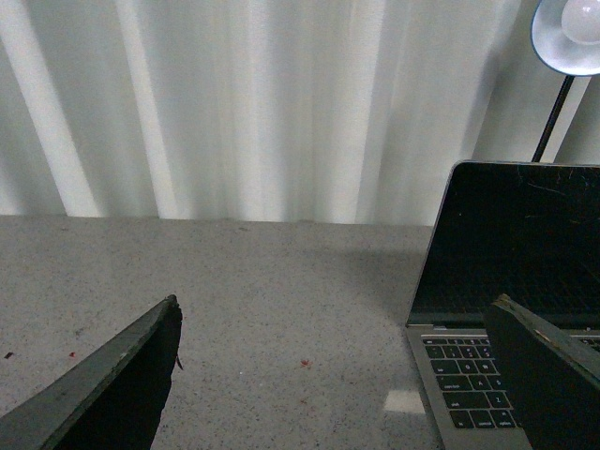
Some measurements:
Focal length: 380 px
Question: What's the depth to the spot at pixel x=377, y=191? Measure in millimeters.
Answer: Its depth is about 620 millimeters.

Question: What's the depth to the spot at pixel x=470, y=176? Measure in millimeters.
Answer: Its depth is about 322 millimeters.

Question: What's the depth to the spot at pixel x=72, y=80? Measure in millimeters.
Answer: Its depth is about 520 millimeters.

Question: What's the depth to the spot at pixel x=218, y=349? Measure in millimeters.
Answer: Its depth is about 399 millimeters.

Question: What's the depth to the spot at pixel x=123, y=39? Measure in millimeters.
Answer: Its depth is about 496 millimeters.

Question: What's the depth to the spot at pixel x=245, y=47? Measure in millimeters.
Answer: Its depth is about 481 millimeters.

